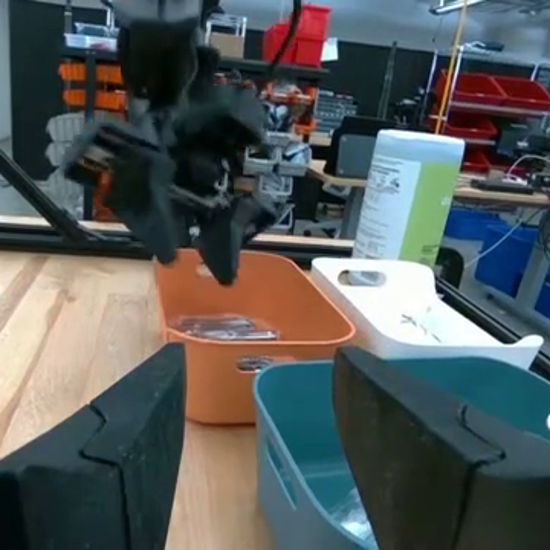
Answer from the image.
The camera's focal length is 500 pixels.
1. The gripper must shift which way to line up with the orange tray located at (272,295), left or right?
right
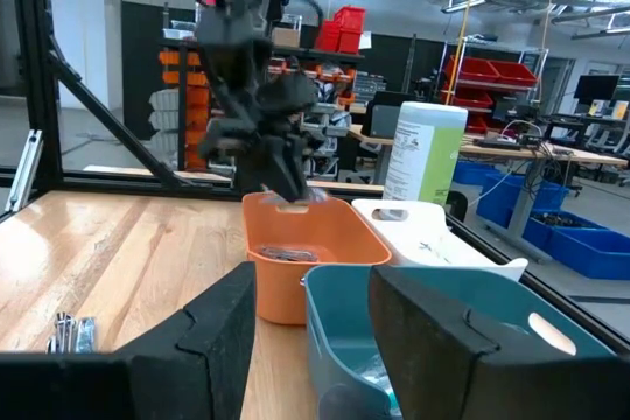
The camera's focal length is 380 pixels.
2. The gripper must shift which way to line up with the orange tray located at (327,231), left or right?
right
